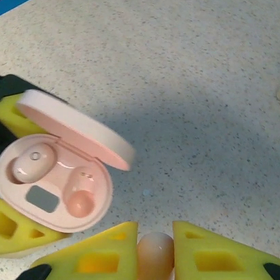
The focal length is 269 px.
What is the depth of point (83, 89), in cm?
39.3
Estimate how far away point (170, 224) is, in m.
0.287
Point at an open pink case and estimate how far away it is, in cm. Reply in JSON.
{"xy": [55, 184], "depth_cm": 13.2}
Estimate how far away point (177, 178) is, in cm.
31.1
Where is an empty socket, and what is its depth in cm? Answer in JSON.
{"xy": [79, 204], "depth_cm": 13.2}
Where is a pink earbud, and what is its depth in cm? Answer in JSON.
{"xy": [155, 264], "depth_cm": 8.5}
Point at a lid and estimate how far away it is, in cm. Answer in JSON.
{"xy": [79, 130], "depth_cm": 10.9}
